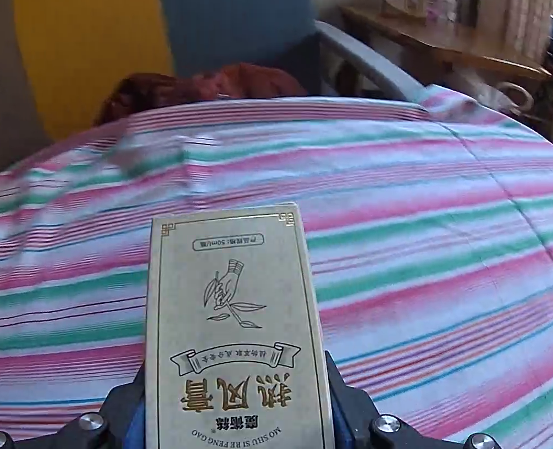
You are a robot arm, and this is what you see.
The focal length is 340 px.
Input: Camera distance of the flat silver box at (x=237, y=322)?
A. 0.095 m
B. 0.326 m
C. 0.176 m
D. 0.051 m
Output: A. 0.095 m
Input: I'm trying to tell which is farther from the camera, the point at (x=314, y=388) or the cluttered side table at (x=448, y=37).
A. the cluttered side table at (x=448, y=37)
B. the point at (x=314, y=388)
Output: A. the cluttered side table at (x=448, y=37)
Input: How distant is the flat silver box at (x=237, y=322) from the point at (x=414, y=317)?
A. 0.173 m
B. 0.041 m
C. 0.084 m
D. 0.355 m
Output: A. 0.173 m
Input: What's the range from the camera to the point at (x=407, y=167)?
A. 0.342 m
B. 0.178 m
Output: A. 0.342 m
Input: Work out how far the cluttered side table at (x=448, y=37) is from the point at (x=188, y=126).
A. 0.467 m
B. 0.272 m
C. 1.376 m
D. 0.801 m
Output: D. 0.801 m
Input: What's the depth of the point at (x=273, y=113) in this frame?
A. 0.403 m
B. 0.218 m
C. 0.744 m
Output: A. 0.403 m
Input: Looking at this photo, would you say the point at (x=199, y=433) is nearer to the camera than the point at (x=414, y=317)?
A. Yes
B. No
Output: A. Yes
